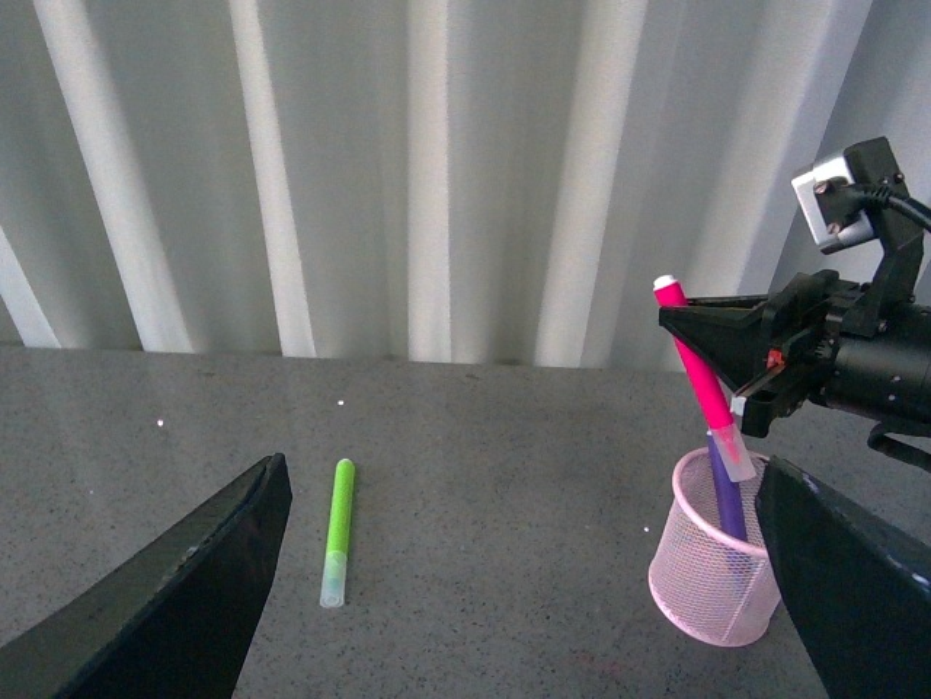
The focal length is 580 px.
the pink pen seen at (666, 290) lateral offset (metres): 0.097 right
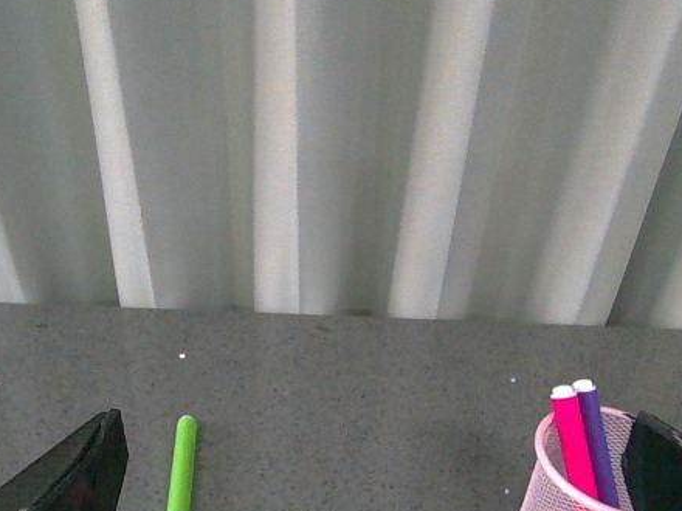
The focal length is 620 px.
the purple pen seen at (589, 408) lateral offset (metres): 0.158 right
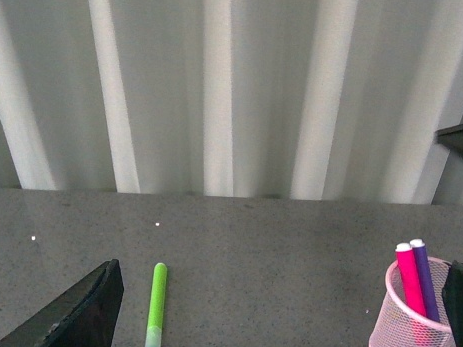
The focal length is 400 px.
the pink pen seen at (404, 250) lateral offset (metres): 0.135 right
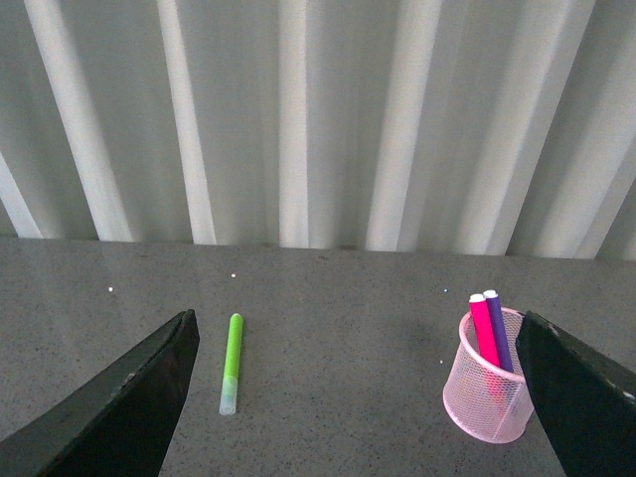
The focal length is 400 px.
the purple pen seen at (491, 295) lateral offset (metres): 0.157 right
